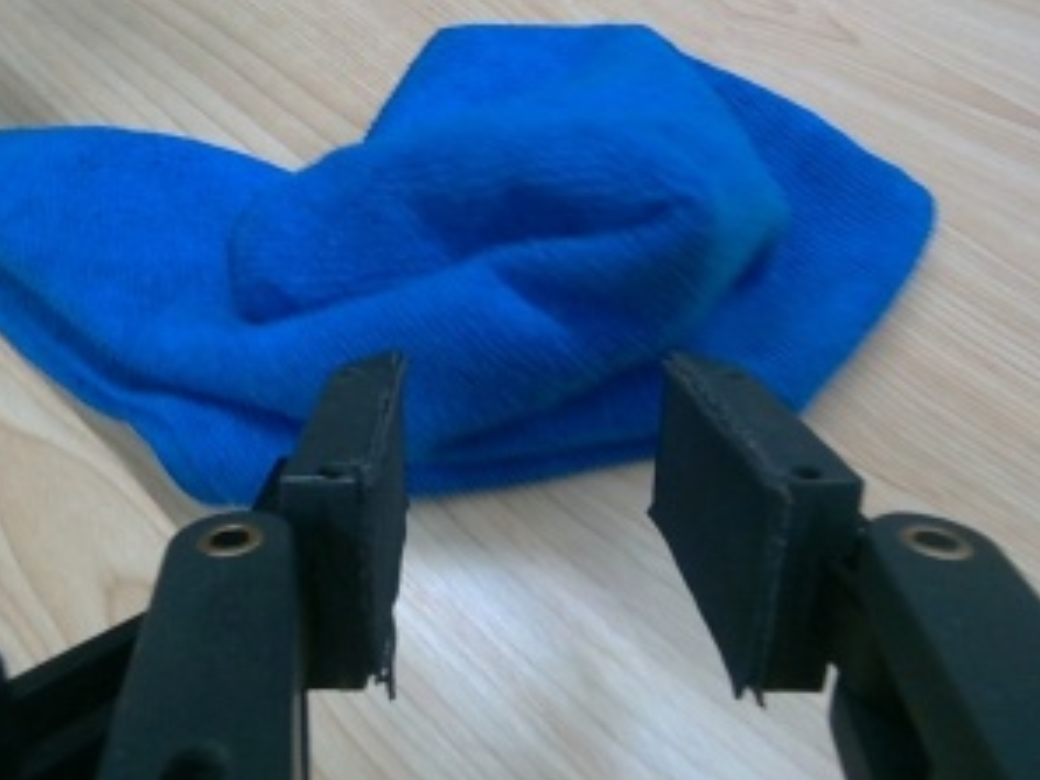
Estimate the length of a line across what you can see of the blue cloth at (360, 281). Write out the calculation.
Physical size ≈ 22.7 cm
Endpoints: (22, 351), (893, 171)
Size in pixels = √((893 − 22)² + (351 − 171)²) = 889 px
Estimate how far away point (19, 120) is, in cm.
24.0
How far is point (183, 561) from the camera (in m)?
0.06
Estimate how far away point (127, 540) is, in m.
0.16
